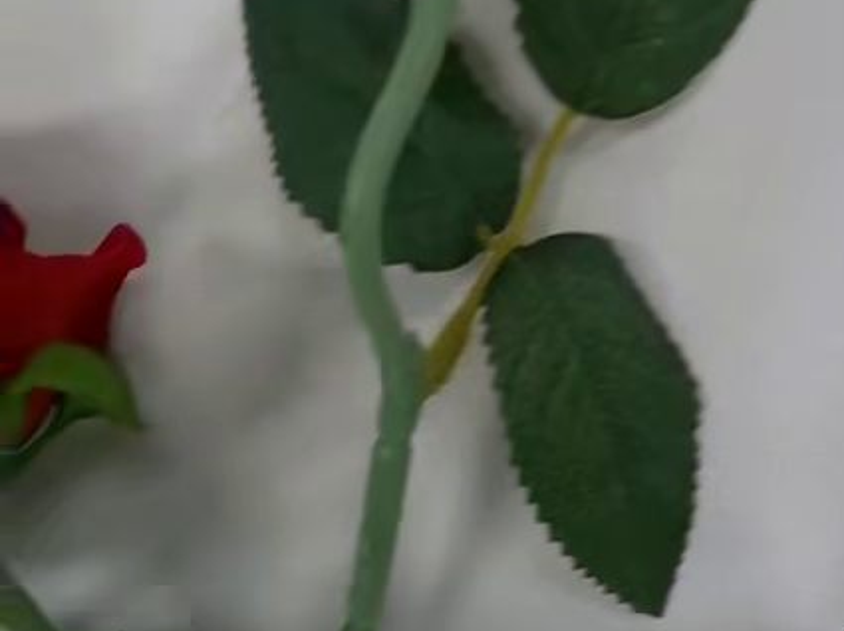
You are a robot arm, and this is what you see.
The leaf at <600, 419> width? (in mm)
29 millimeters.

Need the leaf at <600, 419>'s length. (in mm)
58 millimeters.

How far away from the viewer does the red flower at <34, 300> sit? (in mm)
125 millimeters.

